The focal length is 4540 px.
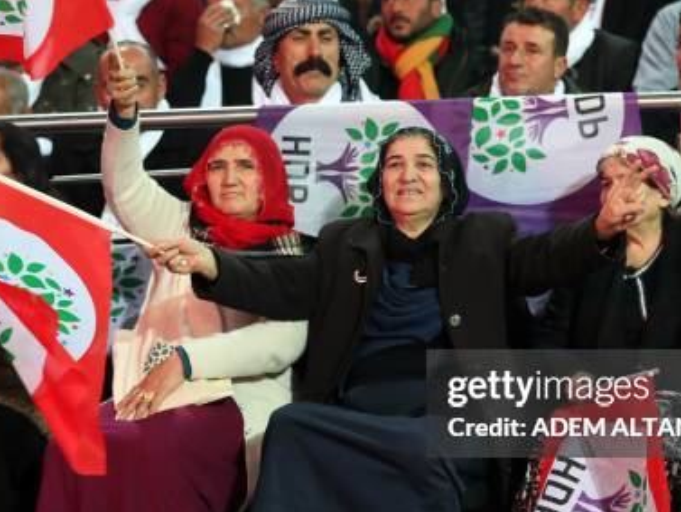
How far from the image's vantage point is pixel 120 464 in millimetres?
12519

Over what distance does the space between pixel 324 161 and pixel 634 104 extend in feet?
3.34

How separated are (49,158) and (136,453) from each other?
4.05m

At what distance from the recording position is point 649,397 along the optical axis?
12.3 metres

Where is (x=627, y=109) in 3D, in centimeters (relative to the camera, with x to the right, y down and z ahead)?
(90, -46, 1428)

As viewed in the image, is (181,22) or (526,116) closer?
(526,116)

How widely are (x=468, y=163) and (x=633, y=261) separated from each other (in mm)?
1339

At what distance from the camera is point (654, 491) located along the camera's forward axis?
1205 cm

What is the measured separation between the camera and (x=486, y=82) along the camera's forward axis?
16.7 meters

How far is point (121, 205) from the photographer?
44.6 ft

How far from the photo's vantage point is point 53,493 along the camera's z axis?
1256cm

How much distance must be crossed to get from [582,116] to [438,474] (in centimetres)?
227

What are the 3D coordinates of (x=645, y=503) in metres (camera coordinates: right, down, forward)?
(0.81, 0.66, 12.03)

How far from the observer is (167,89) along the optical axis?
17533mm

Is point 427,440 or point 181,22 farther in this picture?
point 181,22

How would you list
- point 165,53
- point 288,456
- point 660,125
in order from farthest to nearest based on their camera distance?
point 165,53 → point 660,125 → point 288,456

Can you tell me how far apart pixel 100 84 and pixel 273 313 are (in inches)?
154

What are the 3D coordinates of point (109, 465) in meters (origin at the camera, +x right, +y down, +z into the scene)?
(-0.64, 0.58, 12.53)

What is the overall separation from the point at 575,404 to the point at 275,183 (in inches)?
59.6

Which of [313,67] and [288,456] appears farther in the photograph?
[313,67]

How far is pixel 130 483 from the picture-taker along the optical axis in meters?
12.5

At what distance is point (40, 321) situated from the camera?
12278mm

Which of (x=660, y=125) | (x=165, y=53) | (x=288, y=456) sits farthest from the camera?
(x=165, y=53)
